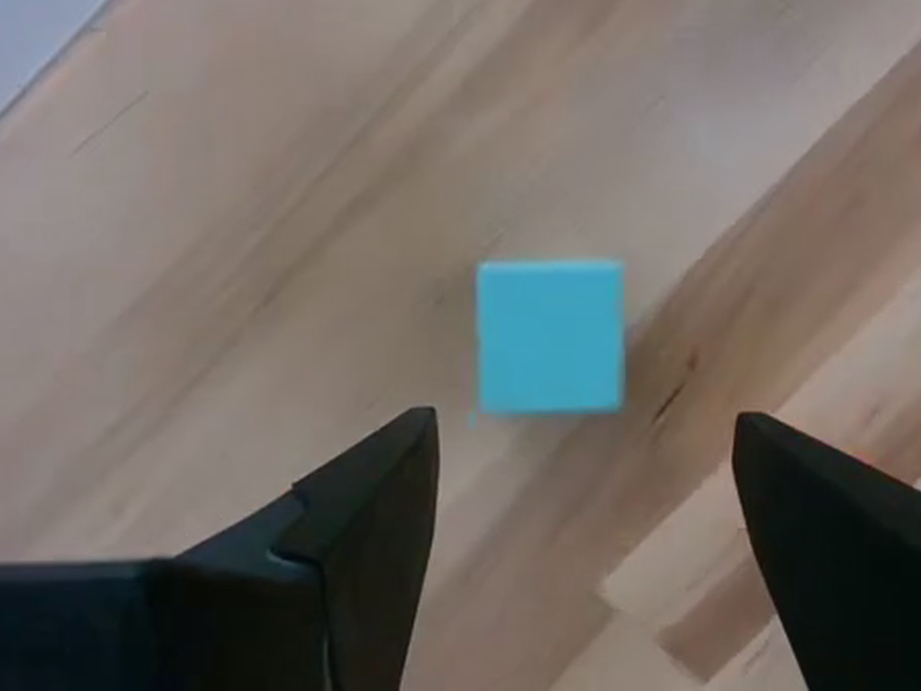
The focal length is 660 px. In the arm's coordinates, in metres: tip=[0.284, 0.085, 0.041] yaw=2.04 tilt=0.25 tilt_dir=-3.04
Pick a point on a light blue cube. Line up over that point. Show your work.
Light blue cube: pixel (551, 339)
Going straight down, the gripper lands at: (586, 411)
Offset right in the image ≈ -0.007 m
Offset up in the image ≈ 0.015 m
Image right, in the arm's axes = (cos(yaw), sin(yaw)) = (cos(2.04), sin(2.04)) = (-0.452, 0.892)
Image up, in the arm's axes = (-sin(yaw), cos(yaw)) = (-0.892, -0.452)
Move = offset right × image right + offset up × image up = -0.007 × (-0.452, 0.892) + 0.015 × (-0.892, -0.452) = (-0.010, -0.013) m
Target = tip + move = (0.284, 0.085) + (-0.010, -0.013) = (0.274, 0.072) m
Distance to move = √((-0.010)² + (-0.013)²) = 0.016 m
Already lined up (within 0.02 m)? 0.016 < 0.02, so yes
